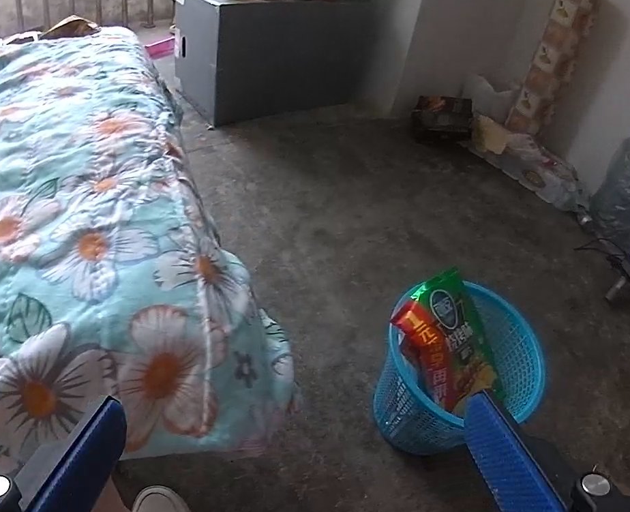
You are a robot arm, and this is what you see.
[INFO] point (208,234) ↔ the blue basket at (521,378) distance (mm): 546
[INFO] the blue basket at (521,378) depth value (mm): 579
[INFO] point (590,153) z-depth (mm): 1402
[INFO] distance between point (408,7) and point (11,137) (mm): 1387
